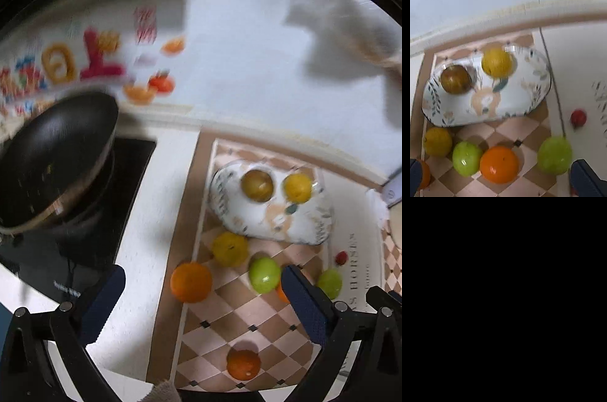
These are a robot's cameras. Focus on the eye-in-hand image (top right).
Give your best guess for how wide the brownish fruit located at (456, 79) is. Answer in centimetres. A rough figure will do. ~6 centimetres
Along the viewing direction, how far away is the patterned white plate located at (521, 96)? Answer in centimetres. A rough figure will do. ~35 centimetres
